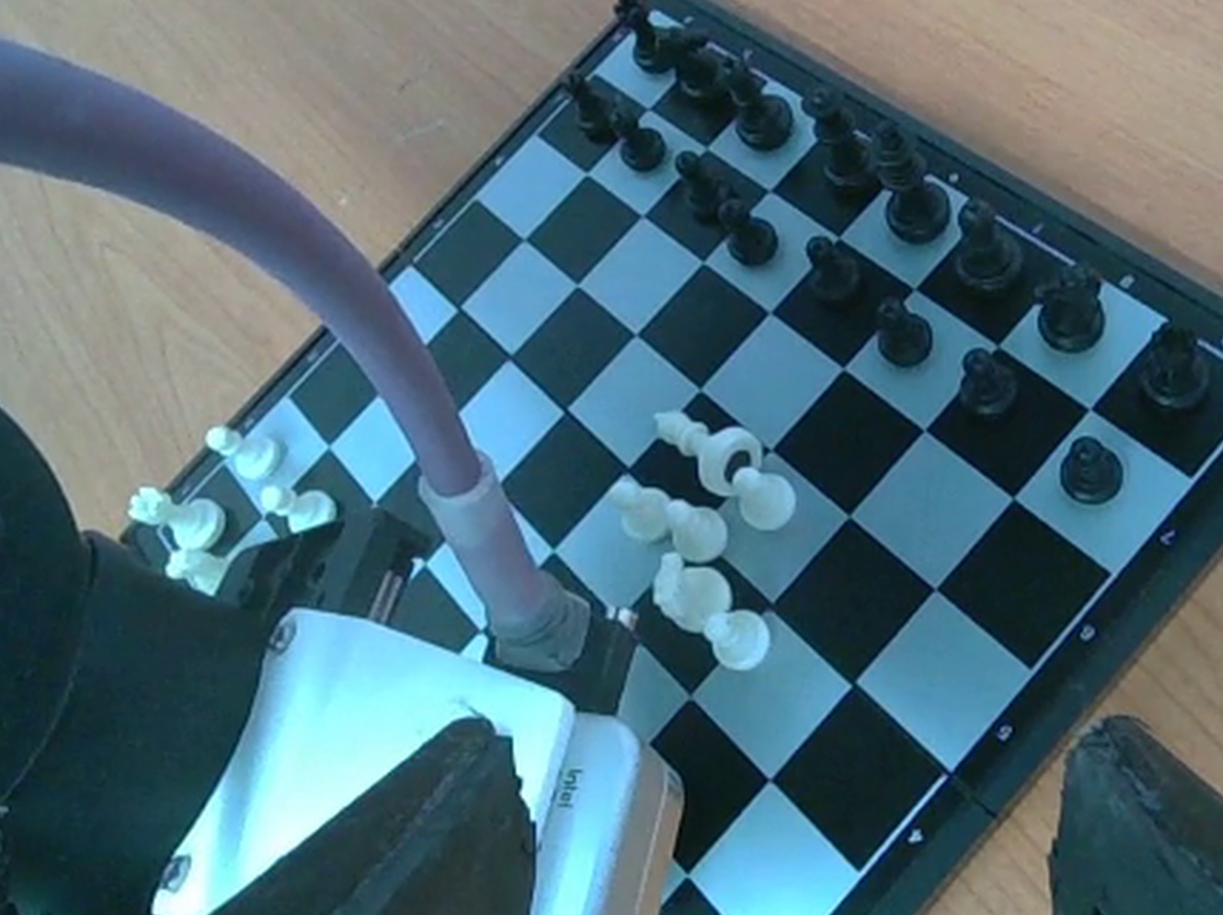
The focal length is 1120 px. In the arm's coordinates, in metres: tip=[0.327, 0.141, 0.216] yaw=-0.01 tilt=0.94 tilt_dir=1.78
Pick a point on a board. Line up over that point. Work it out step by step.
Board: at (956, 605)
Going straight down, the gripper lands at: (1037, 881)
Gap right in the picture ~ -0.014 m
Gap up in the picture ~ 0.066 m
Picture right, in the arm's axes = (cos(yaw), sin(yaw)) = (cos(-0.01), sin(-0.01)) = (1.000, -0.010)
Picture up, in the arm's axes = (-sin(yaw), cos(yaw)) = (0.010, 1.000)
Move = gap right * picture right + gap up * picture up = -0.014 * (1.000, -0.010) + 0.066 * (0.010, 1.000) = (-0.013, 0.066) m
Goal = tip + move = (0.327, 0.141) + (-0.013, 0.066) = (0.314, 0.207) m
Length of the move = sqrt((-0.013)**2 + 0.066**2) = 0.067 m
Lined up already (within 0.02 m)? 0.067 >= 0.02, so no
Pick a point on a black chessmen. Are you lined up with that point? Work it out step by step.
Black chessmen: at (919, 212)
Going straight down, the gripper lands at: (1037, 881)
Gap right in the picture ~ -0.016 m
Gap up in the picture ~ 0.179 m
Picture right, in the arm's axes = (cos(yaw), sin(yaw)) = (cos(-0.01), sin(-0.01)) = (1.000, -0.010)
Picture up, in the arm's axes = (-sin(yaw), cos(yaw)) = (0.010, 1.000)
Move = gap right * picture right + gap up * picture up = -0.016 * (1.000, -0.010) + 0.179 * (0.010, 1.000) = (-0.014, 0.179) m
Goal = tip + move = (0.327, 0.141) + (-0.014, 0.179) = (0.313, 0.320) m
Length of the move = sqrt((-0.014)**2 + 0.179**2) = 0.180 m
Lined up (within 0.02 m)? 0.180 >= 0.02, so no
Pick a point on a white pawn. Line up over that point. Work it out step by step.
White pawn: at (195, 525)
Going straight down, the gripper lands at: (1037, 881)
Gap right in the picture ~ -0.263 m
Gap up in the picture ~ 0.107 m
Picture right, in the arm's axes = (cos(yaw), sin(yaw)) = (cos(-0.01), sin(-0.01)) = (1.000, -0.010)
Picture up, in the arm's axes = (-sin(yaw), cos(yaw)) = (0.010, 1.000)
Move = gap right * picture right + gap up * picture up = -0.263 * (1.000, -0.010) + 0.107 * (0.010, 1.000) = (-0.262, 0.110) m
Goal = tip + move = (0.327, 0.141) + (-0.262, 0.110) = (0.065, 0.251) m
Length of the move = sqrt((-0.262)**2 + 0.110**2) = 0.284 m
Lined up already (within 0.02 m)? 0.284 >= 0.02, so no
